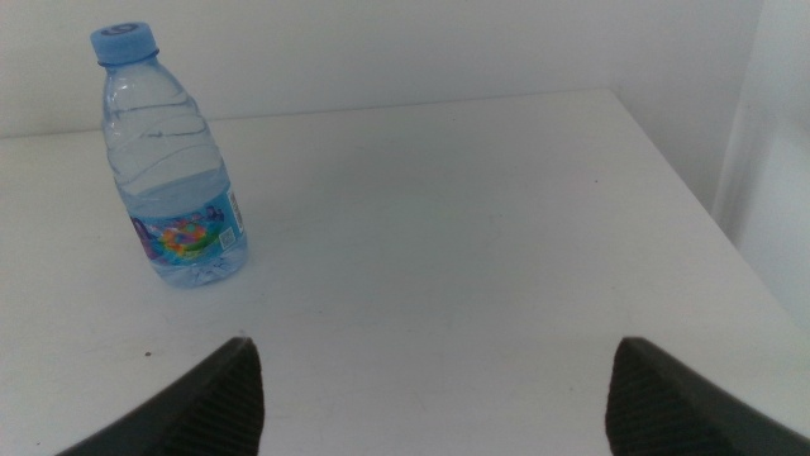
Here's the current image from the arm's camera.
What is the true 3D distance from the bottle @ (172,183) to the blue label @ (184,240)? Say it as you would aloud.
four centimetres
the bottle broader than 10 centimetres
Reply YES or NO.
NO
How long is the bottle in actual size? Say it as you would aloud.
sixteen centimetres
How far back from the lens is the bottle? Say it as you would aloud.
thirty-four centimetres
